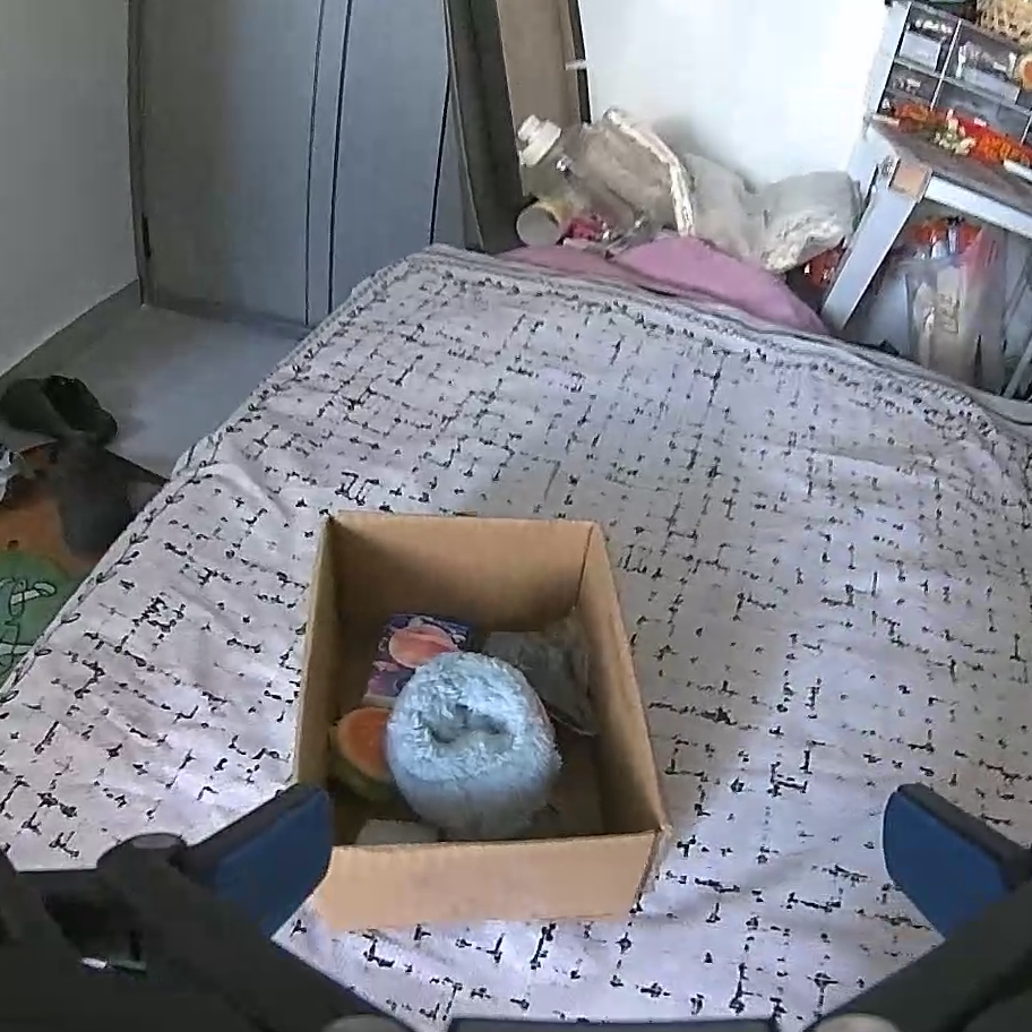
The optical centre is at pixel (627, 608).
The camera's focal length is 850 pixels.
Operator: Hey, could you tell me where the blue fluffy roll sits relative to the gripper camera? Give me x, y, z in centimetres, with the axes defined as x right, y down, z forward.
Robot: (-6.0, 7.1, 36.6)
